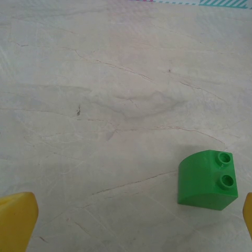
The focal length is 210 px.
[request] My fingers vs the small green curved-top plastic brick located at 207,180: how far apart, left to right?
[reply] right 1.7 in
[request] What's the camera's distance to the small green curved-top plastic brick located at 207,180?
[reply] approx. 5.2 in
